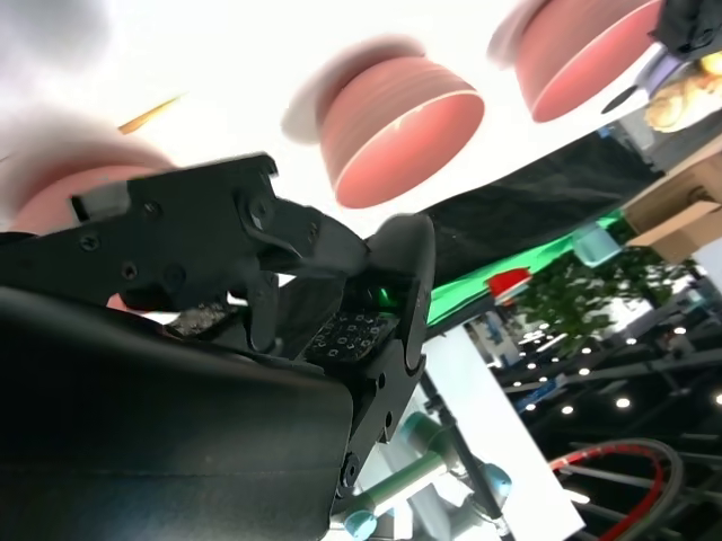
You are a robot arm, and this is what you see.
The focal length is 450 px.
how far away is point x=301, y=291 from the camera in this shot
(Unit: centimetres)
83.0 cm.
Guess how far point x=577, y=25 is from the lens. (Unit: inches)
12.4 in.
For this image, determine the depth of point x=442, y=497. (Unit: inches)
65.6 in.
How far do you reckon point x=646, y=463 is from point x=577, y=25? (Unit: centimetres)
474.0 cm.
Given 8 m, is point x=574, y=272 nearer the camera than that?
Yes.
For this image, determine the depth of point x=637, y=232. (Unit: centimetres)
185.5 cm.
